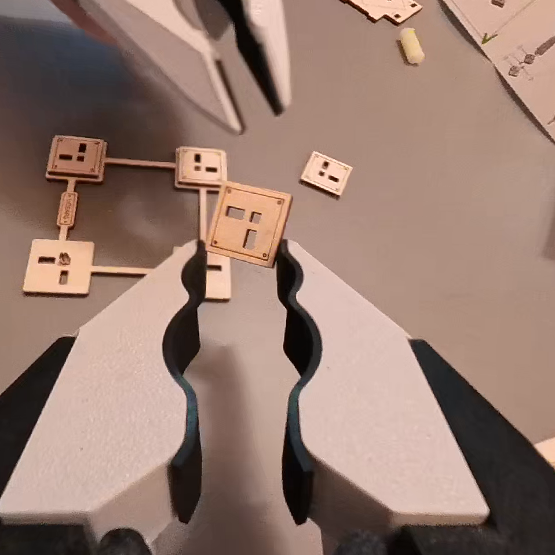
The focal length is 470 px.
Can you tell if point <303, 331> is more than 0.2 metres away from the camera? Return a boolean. False
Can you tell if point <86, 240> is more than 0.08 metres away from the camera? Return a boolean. True
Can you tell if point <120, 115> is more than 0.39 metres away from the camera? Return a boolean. False
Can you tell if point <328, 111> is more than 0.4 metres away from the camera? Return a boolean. False
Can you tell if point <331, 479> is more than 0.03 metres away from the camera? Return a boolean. True
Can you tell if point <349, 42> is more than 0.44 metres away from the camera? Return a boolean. False
